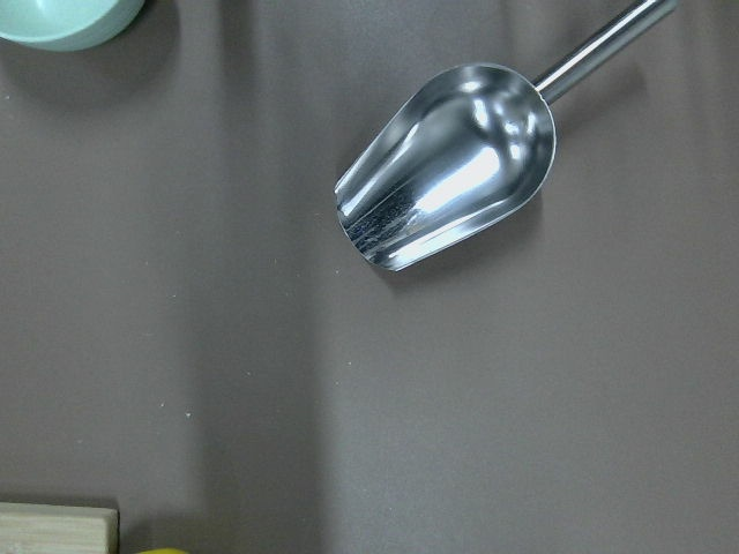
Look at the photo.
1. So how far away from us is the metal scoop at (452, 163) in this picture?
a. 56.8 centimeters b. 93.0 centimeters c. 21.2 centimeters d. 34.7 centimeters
d. 34.7 centimeters
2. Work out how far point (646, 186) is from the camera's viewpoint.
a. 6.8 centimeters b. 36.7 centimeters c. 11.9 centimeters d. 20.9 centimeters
b. 36.7 centimeters
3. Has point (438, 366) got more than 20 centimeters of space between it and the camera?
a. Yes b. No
a. Yes
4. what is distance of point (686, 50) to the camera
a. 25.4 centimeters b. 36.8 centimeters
b. 36.8 centimeters
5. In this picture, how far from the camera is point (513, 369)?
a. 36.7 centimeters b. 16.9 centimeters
a. 36.7 centimeters
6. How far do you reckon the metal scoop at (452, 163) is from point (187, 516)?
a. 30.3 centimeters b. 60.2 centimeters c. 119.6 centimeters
a. 30.3 centimeters
